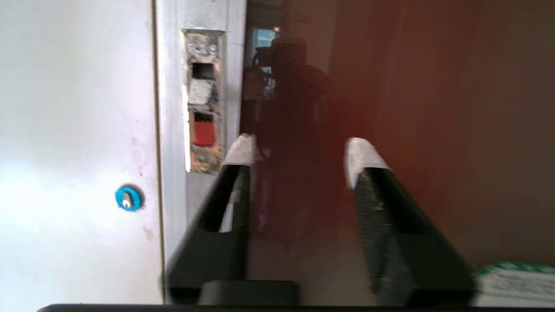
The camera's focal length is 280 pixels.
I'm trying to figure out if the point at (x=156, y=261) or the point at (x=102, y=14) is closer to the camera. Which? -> point at (x=102, y=14)
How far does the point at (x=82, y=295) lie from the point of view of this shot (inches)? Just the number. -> 21.9
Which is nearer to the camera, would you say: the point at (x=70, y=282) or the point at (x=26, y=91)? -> point at (x=26, y=91)
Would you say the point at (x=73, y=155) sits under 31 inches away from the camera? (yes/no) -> Yes.
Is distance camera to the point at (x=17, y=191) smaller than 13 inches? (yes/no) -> No.
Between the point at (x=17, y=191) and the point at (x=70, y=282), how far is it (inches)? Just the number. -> 7.9
